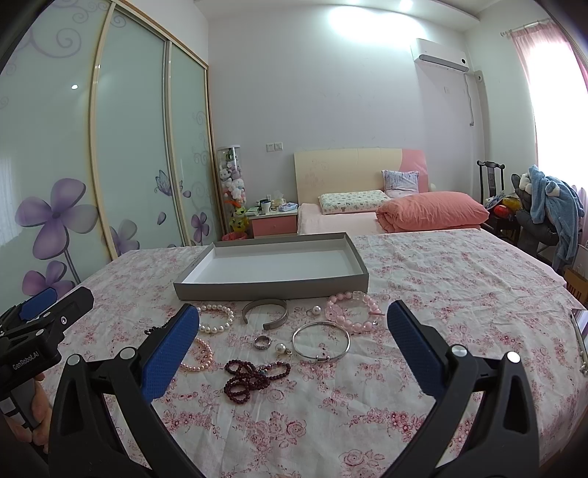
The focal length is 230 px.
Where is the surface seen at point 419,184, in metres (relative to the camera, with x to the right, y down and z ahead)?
(1.354, -0.591, 2.134)

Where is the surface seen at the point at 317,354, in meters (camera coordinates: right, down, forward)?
(0.026, 0.130, 0.230)

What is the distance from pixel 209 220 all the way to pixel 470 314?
7.272 feet

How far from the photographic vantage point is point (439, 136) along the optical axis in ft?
6.79

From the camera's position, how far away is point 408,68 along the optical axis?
5.964 feet

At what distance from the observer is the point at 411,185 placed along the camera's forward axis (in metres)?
2.07

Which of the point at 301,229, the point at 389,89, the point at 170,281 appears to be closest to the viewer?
the point at 170,281

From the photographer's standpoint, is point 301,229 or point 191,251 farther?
point 301,229

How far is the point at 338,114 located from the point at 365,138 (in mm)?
380

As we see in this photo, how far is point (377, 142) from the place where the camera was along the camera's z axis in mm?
2158

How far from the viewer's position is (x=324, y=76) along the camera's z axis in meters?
1.95

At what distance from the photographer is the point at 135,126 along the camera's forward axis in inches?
40.50

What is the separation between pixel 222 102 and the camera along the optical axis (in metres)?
2.07

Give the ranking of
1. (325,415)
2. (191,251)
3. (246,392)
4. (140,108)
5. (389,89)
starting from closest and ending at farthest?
1. (325,415)
2. (246,392)
3. (191,251)
4. (140,108)
5. (389,89)

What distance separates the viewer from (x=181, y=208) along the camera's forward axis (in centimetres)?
159.5

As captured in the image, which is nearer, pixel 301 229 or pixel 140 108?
pixel 140 108

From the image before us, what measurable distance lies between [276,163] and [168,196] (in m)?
1.20

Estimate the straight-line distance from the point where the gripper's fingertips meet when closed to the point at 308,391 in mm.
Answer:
124

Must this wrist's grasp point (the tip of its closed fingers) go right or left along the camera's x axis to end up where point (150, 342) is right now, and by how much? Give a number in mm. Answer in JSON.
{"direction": "left", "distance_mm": 56}

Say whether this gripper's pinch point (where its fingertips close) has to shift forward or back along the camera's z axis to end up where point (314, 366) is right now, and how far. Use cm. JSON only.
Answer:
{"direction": "forward", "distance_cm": 8.4}

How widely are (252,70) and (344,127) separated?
1.20m

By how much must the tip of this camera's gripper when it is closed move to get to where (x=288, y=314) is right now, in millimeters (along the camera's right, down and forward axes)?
(-8, 70, 178)

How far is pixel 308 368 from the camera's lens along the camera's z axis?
21.2cm

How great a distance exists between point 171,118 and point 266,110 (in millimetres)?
1056

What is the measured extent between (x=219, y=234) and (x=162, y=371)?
241.0cm

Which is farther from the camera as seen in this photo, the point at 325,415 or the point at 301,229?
the point at 301,229

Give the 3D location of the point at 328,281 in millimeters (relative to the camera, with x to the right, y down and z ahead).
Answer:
(51, 62, 324)
